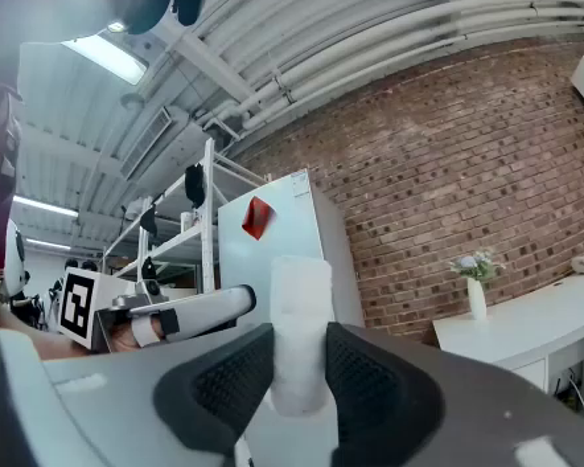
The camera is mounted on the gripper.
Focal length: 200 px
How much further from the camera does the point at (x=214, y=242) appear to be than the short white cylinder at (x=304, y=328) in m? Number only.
0.949

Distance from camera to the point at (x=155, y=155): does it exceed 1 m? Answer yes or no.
Yes

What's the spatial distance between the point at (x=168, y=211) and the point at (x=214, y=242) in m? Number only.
0.898

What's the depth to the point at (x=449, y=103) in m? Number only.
1.011

